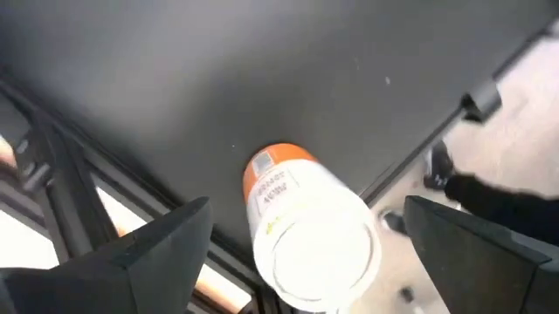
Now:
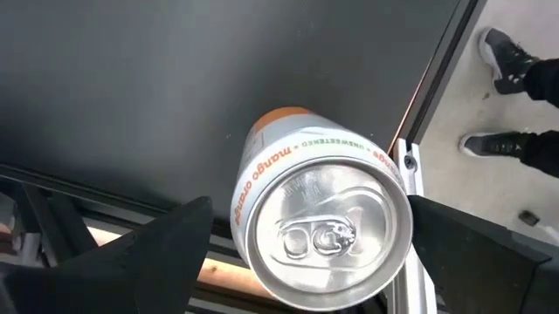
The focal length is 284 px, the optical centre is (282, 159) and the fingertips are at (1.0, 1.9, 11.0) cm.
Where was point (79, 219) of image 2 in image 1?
[88, 172]
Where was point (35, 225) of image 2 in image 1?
[50, 159]
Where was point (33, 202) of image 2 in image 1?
[49, 137]
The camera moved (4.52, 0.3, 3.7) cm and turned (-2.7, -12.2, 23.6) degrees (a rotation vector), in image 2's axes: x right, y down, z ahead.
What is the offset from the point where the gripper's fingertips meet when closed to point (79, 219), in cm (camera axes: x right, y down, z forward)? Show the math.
Same point in image 1: (88, 172)
Lens distortion: small
Without the rotation = (88, 172) rotated by (2.7, 12.2, -23.6) degrees = (182, 215)
Disparity in x = 182 − 79 = 103 px
Pixels from centre = 182 − 282 = -100 px
Depth = (focal length × move right − pixels from centre × move ahead) / disparity = (284 × 4.52 − (-100) × 3.7) / 103 = (1283.68 − (-370)) / 103 = 1653.68 / 103 = 16.1 cm
Right of the camera ≈ -11.7 cm
Down from the camera ≈ 3.4 cm
From the fingertips = (right, down, depth) − fingertips = (-11.7, 3.4, 16.1) − (1.0, 1.9, 11.0) = (-12.7, 1.5, 5.1) cm
Between the fingers? no
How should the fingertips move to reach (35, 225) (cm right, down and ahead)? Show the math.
Same point in image 1: (50, 159)
Lens distortion: small
Without the rotation = (50, 159) rotated by (2.7, 12.2, -23.6) degrees = (150, 216)
Disparity in x = 150 − 35 = 115 px
Pixels from centre = 150 − 282 = -132 px
Depth = (focal length × move right − pixels from centre × move ahead) / disparity = (284 × 4.52 − (-132) × 3.7) / 115 = (1283.68 − (-488.4)) / 115 = 1772.08 / 115 = 15.4 cm
Right of the camera ≈ -13.6 cm
Down from the camera ≈ 3.6 cm
From the fingertips = (right, down, depth) − fingertips = (-13.6, 3.6, 15.4) − (1.0, 1.9, 11.0) = (-14.6, 1.7, 4.4) cm
Between the fingers? no
